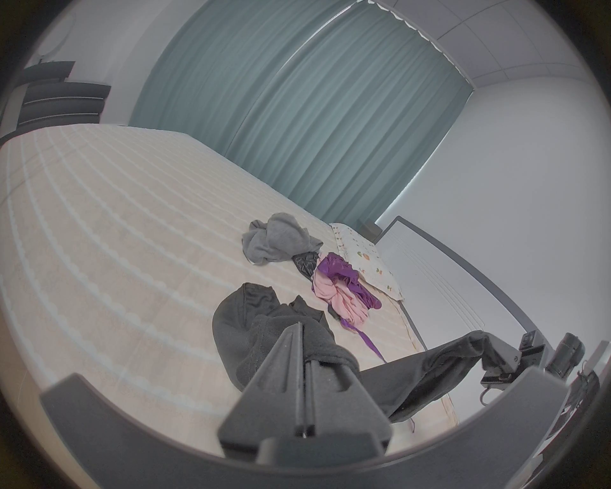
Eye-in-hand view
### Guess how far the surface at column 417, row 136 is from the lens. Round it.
Its depth is about 128 centimeters.

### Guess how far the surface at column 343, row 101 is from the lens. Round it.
Its depth is about 119 centimeters.

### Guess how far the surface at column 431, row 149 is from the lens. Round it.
Its depth is about 132 centimeters.

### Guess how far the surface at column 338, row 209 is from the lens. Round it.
Its depth is about 168 centimeters.

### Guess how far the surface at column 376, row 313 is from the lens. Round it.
Its depth is about 64 centimeters.

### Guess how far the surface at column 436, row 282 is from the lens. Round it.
Its depth is about 75 centimeters.

